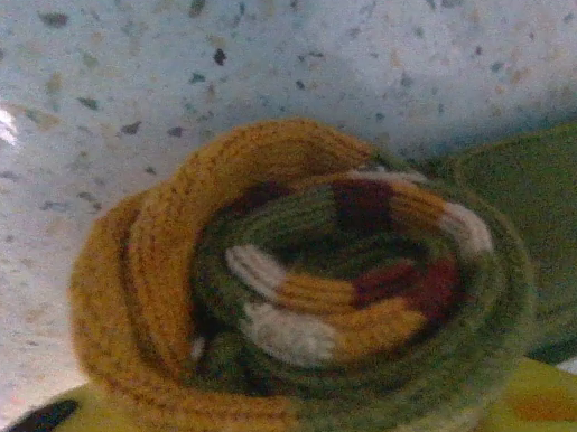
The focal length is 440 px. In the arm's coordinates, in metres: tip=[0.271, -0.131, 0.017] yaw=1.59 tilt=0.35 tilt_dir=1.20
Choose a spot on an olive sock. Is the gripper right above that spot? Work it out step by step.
Olive sock: at (317, 288)
Going straight down, the gripper lands at: (331, 322)
Gap right in the image: about -0.008 m
Gap up in the image: about 0.039 m
Image right, in the arm's axes = (cos(yaw), sin(yaw)) = (cos(1.59), sin(1.59)) = (-0.019, 1.000)
Image up, in the arm's axes = (-sin(yaw), cos(yaw)) = (-1.000, -0.019)
Move = gap right * image right + gap up * image up = -0.008 * (-0.019, 1.000) + 0.039 * (-1.000, -0.019) = (-0.039, -0.009) m
Target = tip + move = (0.271, -0.131) + (-0.039, -0.009) = (0.232, -0.140) m
Distance to move = sqrt((-0.039)^2 + (-0.009)^2) = 0.040 m
Lined up (within 0.02 m)? 0.040 >= 0.02, so no
